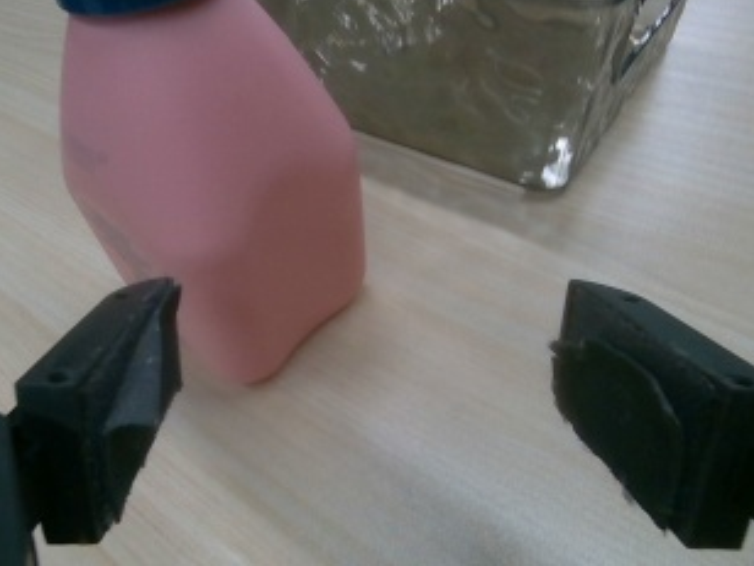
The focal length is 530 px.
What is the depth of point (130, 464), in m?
0.076
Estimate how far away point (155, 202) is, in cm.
12.0
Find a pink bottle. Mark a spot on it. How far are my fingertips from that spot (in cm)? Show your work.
Where the fingertips would meet: at (359, 303), depth ≈ 11.2 cm
Pink bottle: at (216, 184), depth ≈ 11.9 cm
Forward = object depth − fingertip depth = 11.9 − 11.2 = 0.7 cm
Right of the fingertips ≈ -3.1 cm
Down from the fingertips ≈ -2.6 cm
Distance = √(forward² + right² + down²) = √(0.7² + (-3.1)² + (-2.6)²) = 4.1 cm
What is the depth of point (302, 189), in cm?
13.3
